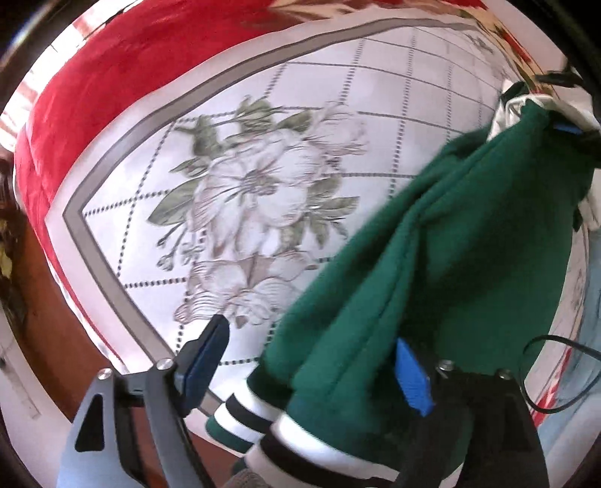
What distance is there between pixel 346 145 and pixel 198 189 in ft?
0.354

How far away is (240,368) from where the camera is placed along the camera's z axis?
0.140 m

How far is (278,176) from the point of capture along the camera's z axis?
14.7 cm

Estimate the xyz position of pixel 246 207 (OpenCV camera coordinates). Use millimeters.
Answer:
(-36, -31, 144)

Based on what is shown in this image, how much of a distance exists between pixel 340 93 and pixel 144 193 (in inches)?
6.73

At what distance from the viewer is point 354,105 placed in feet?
0.525

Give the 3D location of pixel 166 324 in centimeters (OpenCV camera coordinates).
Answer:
(-9.4, 4.8, 13.7)

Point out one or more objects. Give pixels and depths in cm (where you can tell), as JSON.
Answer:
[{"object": "green jacket", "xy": [432, 270]}, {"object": "floral bedsheet", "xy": [263, 180], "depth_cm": 14.6}, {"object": "red blanket", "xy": [112, 83]}]

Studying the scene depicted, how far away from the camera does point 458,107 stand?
183 mm

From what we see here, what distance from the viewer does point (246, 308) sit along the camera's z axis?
0.470 ft

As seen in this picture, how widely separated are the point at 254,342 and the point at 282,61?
22.7cm

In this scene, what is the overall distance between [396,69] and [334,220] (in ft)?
0.620

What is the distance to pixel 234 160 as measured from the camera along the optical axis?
5.62 inches

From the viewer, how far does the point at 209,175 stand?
140 mm

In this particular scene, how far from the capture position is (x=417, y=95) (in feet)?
0.570
